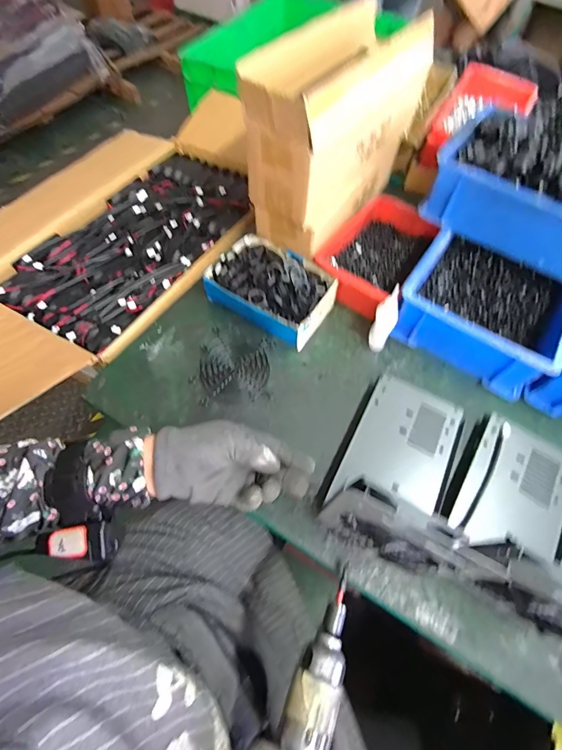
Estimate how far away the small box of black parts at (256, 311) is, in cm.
48.8
